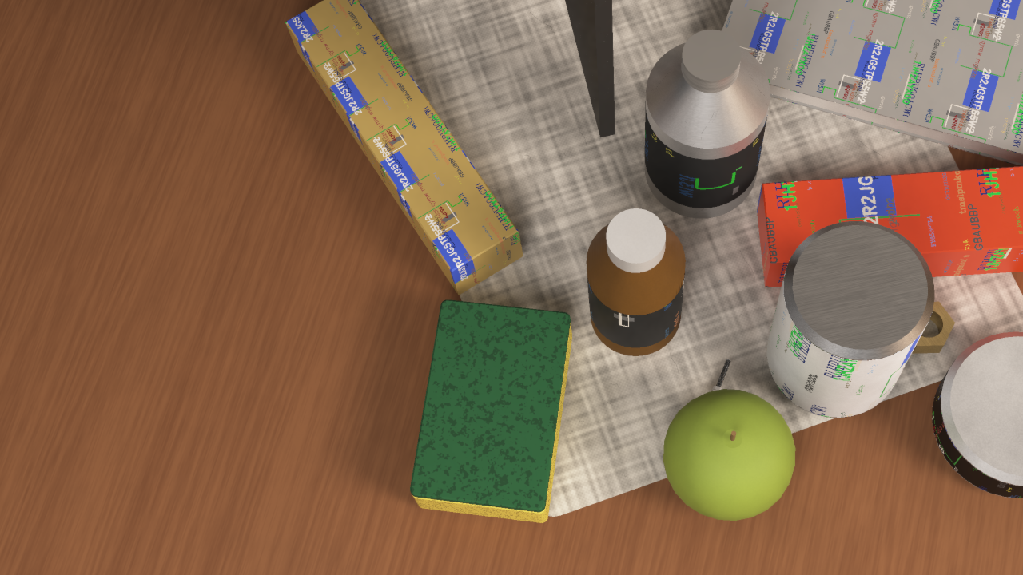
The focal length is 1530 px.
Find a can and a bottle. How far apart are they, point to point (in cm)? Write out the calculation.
Can: pixel (848, 318), depth ≈ 75.1 cm
Bottle: pixel (635, 283), depth ≈ 78.3 cm
Offset across the image ≈ 10.3 cm
Depth offset = 78.3 − 75.1 = 3.2 cm
Straight-line distance = √(offset across the image² + depth offset²) = √(10.3² + 3.2²) = 10.8 cm
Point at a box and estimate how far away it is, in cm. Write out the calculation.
Position in the image: (406, 142)
Edges: (370, 161), (438, 116)
Apparent size = √((438 − 370)² + (161 − 116)²) = 82 px
True size ≈ 4.7 cm
Distance from the camera = focal length × true size / apparent size = 1530 × 4.7 / 82 = 87.7 cm
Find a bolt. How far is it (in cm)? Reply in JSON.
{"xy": [722, 375], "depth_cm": 85.6}
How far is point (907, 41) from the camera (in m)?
0.909
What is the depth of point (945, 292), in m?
0.868
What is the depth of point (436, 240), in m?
0.860
